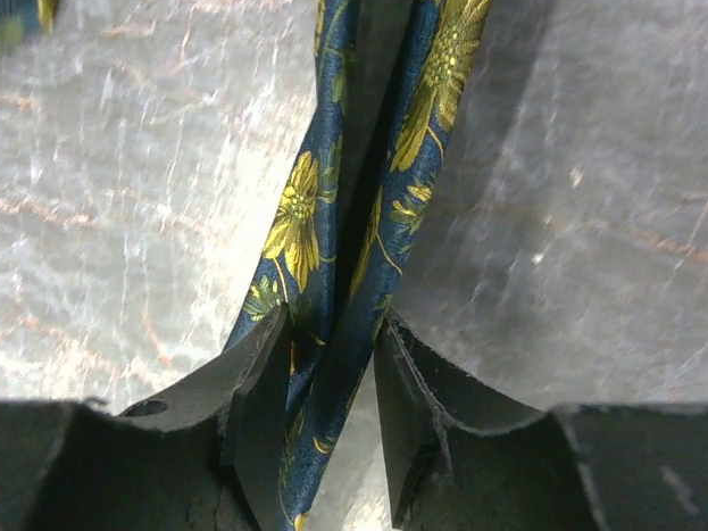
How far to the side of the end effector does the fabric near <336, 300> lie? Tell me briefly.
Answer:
For the fabric near <336, 300>: 2 millimeters right.
